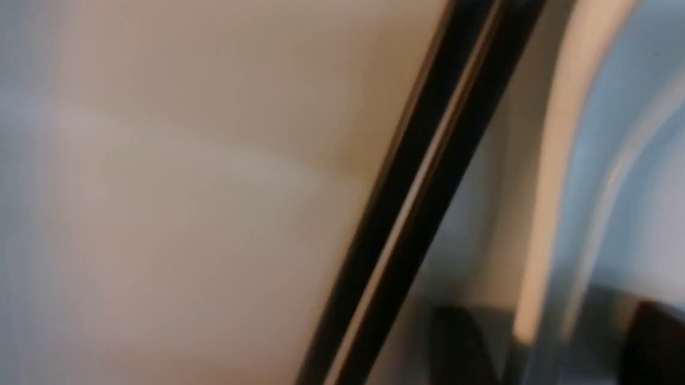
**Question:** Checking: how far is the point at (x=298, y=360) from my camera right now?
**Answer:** 127 millimetres.

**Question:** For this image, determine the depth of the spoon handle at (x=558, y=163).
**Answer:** 104 millimetres.

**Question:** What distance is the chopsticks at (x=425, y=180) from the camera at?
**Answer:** 107 millimetres.

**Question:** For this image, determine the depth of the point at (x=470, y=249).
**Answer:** 112 millimetres.

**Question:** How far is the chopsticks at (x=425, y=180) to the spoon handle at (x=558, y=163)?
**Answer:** 25 millimetres.

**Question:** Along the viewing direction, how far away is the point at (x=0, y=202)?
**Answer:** 115 millimetres.

